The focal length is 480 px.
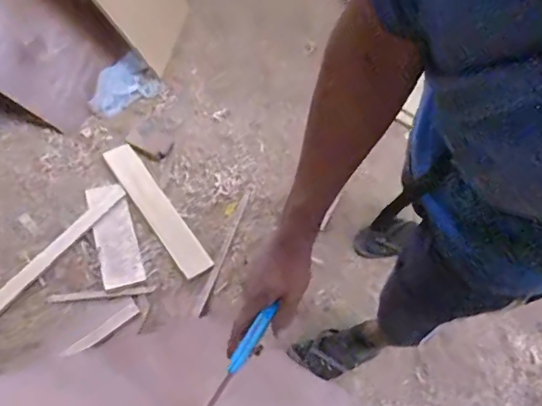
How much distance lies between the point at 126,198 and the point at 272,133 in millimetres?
524

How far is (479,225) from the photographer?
0.676m

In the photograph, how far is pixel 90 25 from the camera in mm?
1556

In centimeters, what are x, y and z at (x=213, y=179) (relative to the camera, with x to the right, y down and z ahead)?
(-18.6, -7.6, 155.3)

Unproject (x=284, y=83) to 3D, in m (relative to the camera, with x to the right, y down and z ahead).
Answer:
(0.051, -0.434, 1.732)

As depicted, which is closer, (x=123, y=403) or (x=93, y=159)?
(x=123, y=403)

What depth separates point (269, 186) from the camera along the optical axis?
5.037ft

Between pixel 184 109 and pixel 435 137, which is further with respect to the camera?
pixel 184 109

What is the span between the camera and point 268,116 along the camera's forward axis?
166.8 cm

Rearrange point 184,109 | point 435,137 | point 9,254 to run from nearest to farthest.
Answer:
point 435,137 < point 9,254 < point 184,109

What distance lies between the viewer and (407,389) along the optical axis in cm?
132.8

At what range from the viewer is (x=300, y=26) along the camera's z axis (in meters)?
1.986

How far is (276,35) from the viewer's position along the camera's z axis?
1.940 m

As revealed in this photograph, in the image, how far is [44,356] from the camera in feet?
3.951

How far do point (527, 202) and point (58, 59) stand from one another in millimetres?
1406

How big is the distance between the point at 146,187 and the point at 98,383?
0.604 m

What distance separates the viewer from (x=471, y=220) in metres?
0.681

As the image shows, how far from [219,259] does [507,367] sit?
882 mm

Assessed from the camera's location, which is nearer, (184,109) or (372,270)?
(372,270)

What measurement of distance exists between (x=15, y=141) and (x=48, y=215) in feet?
0.945

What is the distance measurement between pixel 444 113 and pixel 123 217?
1.060 m

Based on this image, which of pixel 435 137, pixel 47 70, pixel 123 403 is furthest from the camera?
pixel 47 70

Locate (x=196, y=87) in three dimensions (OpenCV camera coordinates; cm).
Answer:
(-26.2, -41.2, 170.6)
